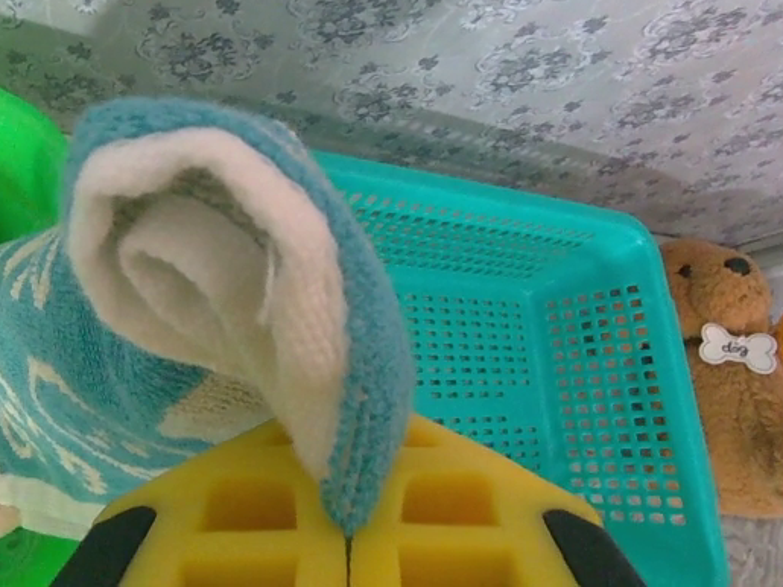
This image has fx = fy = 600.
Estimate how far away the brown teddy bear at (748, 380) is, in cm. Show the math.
Real span ≈ 21.8 cm
Opposite edges: (717, 244), (779, 515)
Apparent span = √((779 − 717)² + (515 − 244)²) = 278 px
Depth = focal length × real span / apparent span = 600 × 21.8 / 278 = 47.1 cm
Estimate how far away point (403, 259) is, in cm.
43.3
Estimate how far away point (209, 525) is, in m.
0.064
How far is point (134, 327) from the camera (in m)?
0.082
